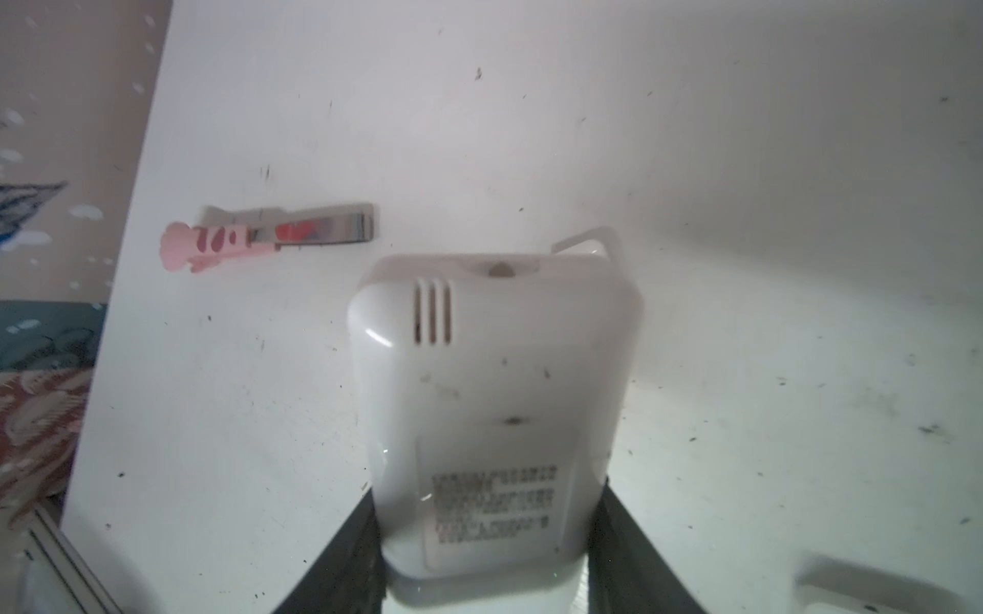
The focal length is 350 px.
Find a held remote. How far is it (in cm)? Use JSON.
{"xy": [494, 372], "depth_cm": 6.0}
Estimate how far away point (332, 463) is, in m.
0.28
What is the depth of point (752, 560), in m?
0.18
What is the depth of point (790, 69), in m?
0.18
